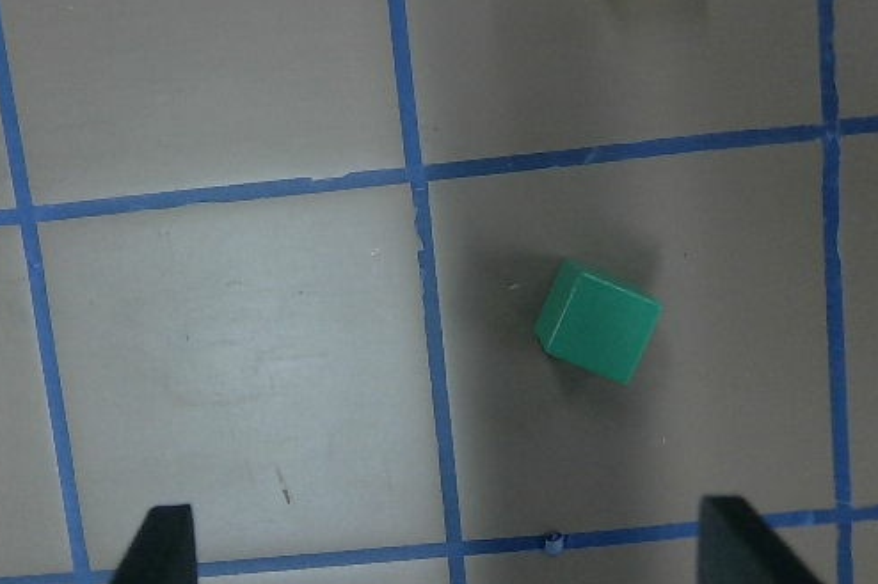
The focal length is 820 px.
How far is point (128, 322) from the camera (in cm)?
51.1
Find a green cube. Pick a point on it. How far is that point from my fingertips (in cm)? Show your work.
Where the fingertips would meet: pixel (440, 518), depth ≈ 16.0 cm
Green cube: pixel (596, 323), depth ≈ 44.7 cm
Forward = object depth - fingertip depth = 44.7 - 16.0 = 28.7 cm
Right of the fingertips ≈ 10.7 cm
Down from the fingertips ≈ -0.3 cm
Distance = √(forward² + right² + down²) = √(28.7² + 10.7² + (-0.3)²) = 30.6 cm
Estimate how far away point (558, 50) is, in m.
0.48
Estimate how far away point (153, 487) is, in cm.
52.4
